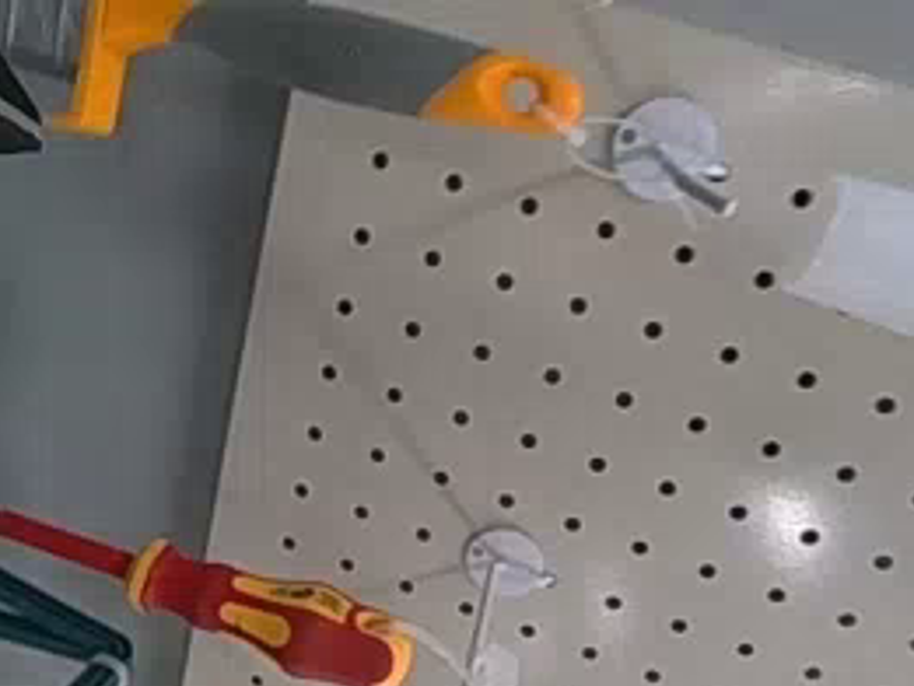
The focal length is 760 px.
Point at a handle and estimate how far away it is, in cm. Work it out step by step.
Pixel: (334, 642)
Endpoints: (127, 580), (411, 658)
Apparent size = √((411 − 127)² + (658 − 580)²) = 295 px
Real size ≈ 10.0 cm
Depth = focal length × real size / apparent size = 760 × 10.0 / 295 = 25.8 cm
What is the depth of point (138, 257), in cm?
34.5
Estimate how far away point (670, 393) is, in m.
0.287
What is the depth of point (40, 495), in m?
0.412
